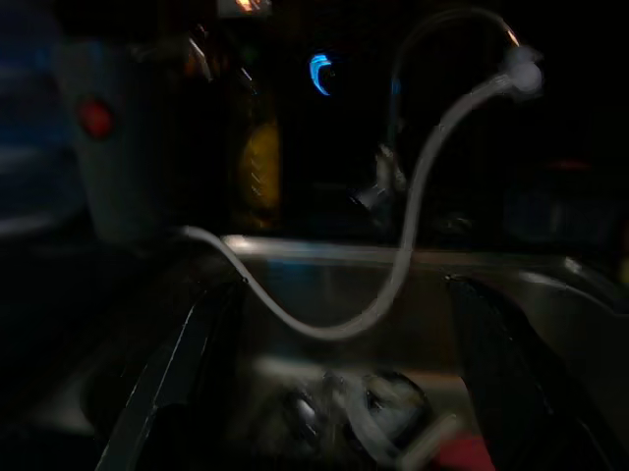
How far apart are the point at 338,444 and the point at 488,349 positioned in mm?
467

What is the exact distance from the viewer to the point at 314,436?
1.632ft

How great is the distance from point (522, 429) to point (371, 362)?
0.56m

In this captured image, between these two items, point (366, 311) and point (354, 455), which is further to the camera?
point (366, 311)

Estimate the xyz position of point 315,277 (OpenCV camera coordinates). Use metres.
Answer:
(0.001, 0.071, 0.577)

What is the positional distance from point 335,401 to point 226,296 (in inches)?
20.24

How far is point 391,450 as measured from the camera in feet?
1.50

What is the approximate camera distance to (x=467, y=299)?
0.10 meters

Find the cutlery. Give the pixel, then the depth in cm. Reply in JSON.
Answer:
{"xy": [378, 407], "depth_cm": 48.6}

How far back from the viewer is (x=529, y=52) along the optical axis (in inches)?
17.05

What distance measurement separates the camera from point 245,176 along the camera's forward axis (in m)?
0.62

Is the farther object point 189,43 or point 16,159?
point 16,159

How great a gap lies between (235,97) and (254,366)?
0.40 m

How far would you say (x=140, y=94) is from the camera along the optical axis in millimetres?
466

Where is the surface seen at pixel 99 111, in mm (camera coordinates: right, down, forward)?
(-249, -135, 456)

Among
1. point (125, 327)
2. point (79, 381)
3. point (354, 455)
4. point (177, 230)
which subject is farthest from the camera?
point (177, 230)

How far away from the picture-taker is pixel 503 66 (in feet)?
1.49

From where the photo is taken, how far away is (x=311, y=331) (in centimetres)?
54.7
